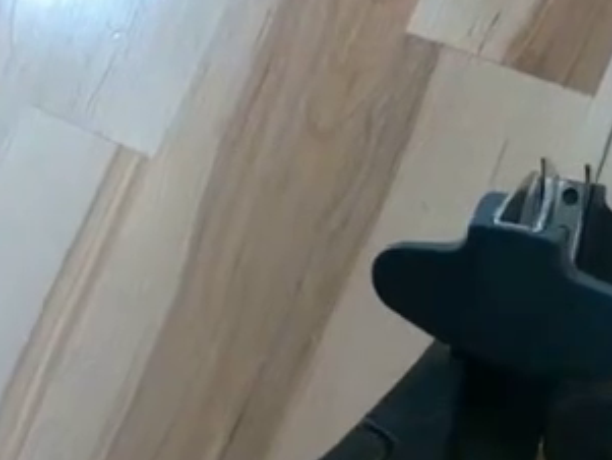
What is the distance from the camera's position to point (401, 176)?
138 mm

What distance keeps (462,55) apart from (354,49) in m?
0.025

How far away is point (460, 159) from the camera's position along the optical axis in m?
0.133

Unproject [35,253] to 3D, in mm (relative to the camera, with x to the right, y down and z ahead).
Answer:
(-63, 6, 174)

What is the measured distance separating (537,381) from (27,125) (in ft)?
0.480

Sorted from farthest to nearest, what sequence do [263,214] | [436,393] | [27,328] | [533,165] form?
[27,328] > [263,214] > [533,165] > [436,393]

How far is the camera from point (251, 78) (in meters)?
0.158

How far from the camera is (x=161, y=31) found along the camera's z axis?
0.561ft

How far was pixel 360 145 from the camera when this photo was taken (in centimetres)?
14.3

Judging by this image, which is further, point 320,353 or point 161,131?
point 161,131

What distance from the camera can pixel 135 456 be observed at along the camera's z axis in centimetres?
15.2

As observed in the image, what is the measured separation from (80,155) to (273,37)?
0.183ft

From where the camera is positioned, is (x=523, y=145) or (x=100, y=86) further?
(x=100, y=86)

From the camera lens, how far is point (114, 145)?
170 mm

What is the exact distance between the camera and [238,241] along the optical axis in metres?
0.151

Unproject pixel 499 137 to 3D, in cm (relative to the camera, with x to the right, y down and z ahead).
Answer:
(3.9, -1.9, 13.1)
